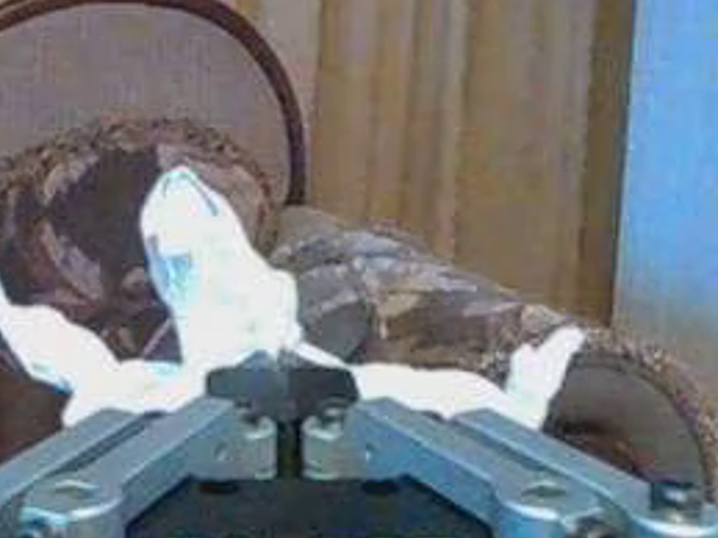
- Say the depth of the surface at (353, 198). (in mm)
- It's 2493 mm away.
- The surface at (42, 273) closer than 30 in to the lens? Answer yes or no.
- No
